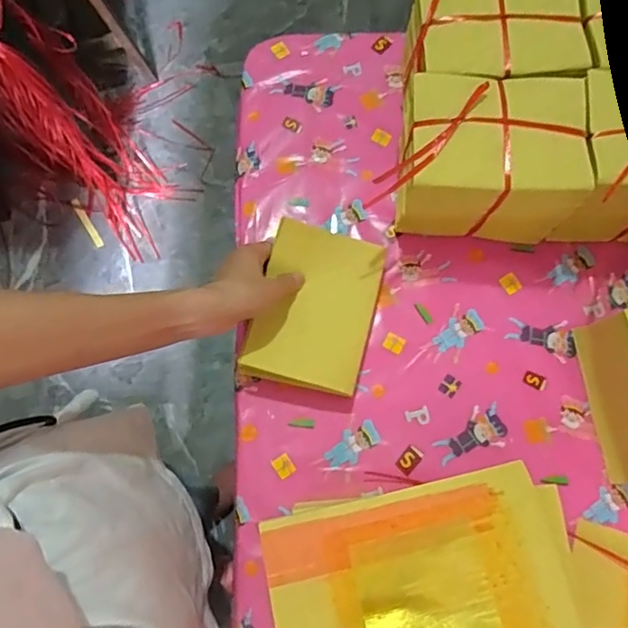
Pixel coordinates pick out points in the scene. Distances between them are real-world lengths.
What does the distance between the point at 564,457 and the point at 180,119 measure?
1.275m

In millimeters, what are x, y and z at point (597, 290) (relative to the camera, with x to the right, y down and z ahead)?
(311, -25, 612)

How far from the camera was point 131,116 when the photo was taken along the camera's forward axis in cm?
147.7

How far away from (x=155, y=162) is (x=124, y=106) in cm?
19.6

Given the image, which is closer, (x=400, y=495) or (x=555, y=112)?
(x=400, y=495)

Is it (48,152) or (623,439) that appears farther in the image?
(48,152)

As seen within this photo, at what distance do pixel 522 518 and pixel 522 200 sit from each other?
11.21 inches

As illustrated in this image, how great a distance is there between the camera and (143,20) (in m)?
1.567

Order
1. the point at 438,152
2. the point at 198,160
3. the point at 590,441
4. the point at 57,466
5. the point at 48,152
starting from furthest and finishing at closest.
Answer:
the point at 198,160 > the point at 48,152 > the point at 590,441 > the point at 438,152 > the point at 57,466

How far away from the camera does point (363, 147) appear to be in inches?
25.70

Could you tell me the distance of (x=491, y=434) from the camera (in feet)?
1.870

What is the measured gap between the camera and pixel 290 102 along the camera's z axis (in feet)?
2.182

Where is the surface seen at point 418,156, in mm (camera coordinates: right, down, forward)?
(96, -145, 513)

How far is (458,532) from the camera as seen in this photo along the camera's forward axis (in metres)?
0.454

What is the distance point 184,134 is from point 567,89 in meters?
1.152

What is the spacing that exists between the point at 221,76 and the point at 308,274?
1.159 metres

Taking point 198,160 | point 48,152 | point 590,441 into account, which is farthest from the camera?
point 198,160

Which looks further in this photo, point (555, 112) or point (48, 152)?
point (48, 152)

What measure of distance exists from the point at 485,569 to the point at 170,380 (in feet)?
3.334

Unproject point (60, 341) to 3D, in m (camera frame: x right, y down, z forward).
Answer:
(-0.180, 0.020, 0.397)

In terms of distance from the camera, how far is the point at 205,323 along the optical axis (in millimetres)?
474

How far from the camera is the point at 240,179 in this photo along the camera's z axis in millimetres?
642

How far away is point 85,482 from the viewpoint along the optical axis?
1.443 feet
